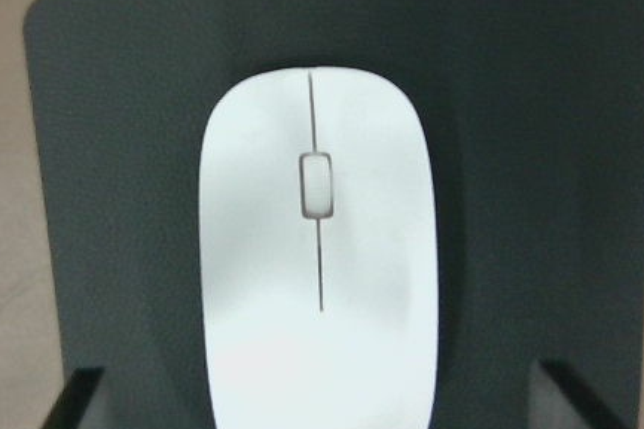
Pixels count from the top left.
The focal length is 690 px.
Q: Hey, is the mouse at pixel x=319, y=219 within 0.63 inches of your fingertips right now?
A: No
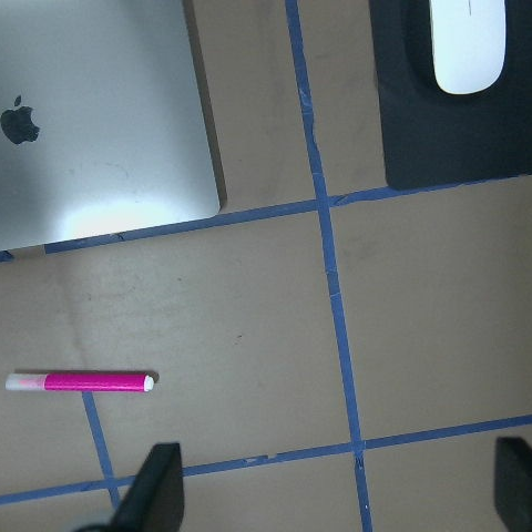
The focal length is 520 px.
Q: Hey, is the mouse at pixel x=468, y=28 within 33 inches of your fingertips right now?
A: Yes
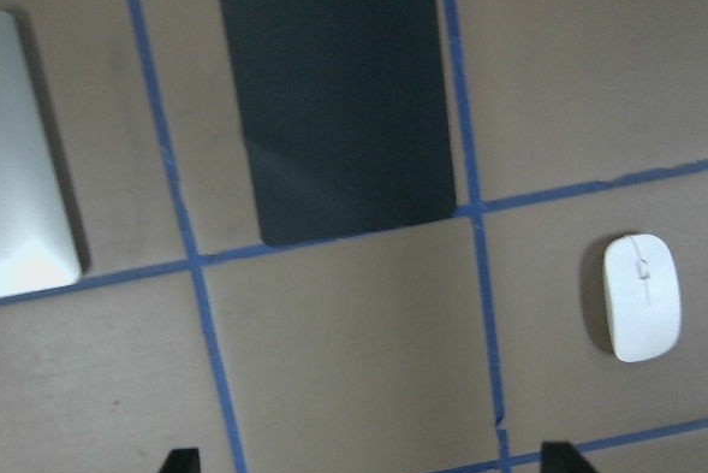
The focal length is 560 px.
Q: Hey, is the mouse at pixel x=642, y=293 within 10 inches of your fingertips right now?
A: No
